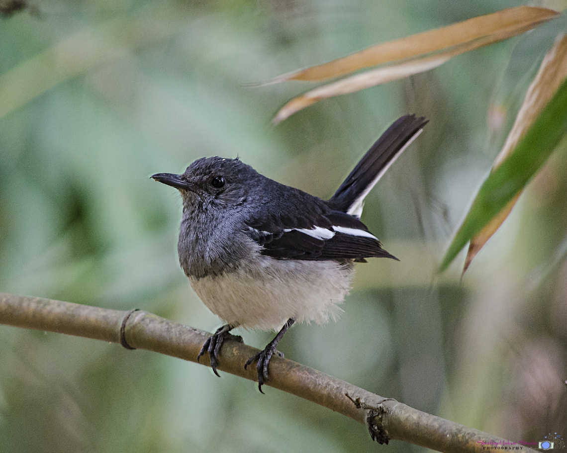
How long is the dried leaf at (x=429, y=43) from one end to the other, in mm? Leave out the unit.
=> 140
